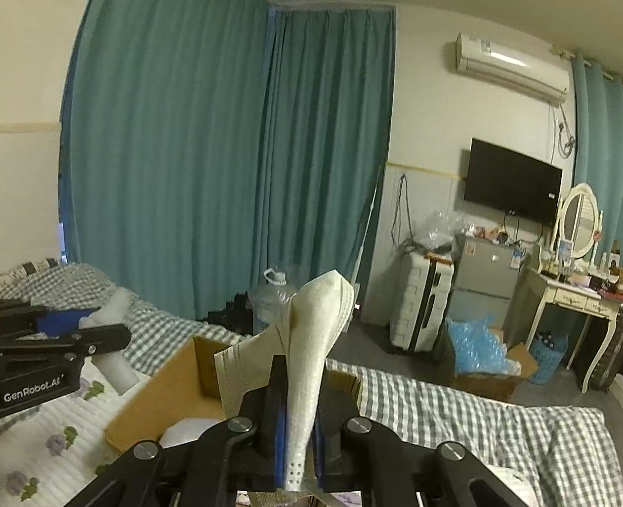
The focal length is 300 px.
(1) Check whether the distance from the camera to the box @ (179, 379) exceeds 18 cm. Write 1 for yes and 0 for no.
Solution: 1
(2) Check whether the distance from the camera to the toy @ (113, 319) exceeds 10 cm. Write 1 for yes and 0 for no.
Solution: 1
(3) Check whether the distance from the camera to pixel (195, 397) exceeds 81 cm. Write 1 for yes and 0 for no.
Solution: 0
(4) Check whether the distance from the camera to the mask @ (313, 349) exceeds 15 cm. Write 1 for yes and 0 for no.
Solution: 0
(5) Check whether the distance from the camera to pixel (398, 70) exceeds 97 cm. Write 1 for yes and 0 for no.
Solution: 1
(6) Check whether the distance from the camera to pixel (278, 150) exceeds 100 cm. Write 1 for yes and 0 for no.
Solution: 1
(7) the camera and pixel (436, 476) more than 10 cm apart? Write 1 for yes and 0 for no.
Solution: 0
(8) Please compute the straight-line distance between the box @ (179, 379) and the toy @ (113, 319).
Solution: Straight line: 18.7 cm.
